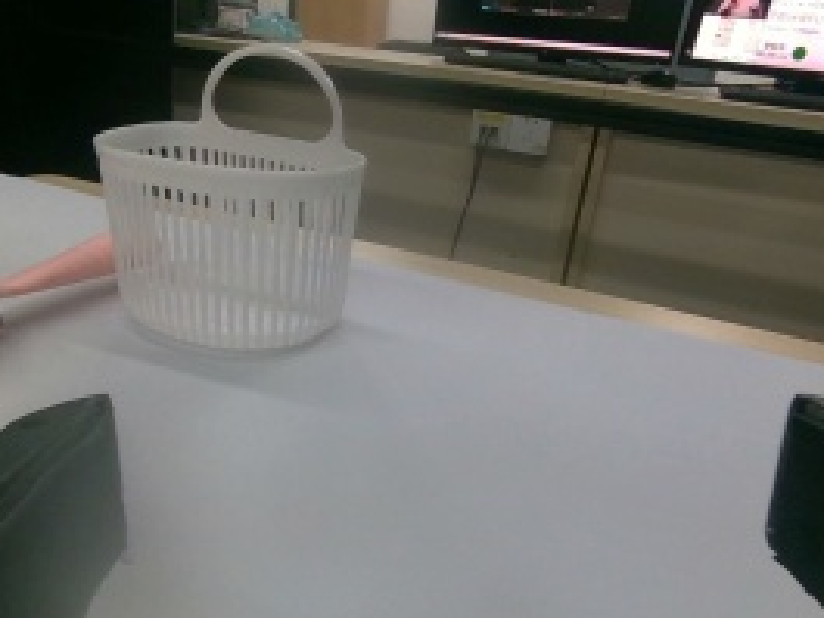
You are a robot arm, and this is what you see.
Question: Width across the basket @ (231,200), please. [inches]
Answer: 5in

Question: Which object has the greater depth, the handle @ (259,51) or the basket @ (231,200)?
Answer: the handle

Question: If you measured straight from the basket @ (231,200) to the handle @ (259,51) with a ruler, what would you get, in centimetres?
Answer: 11cm

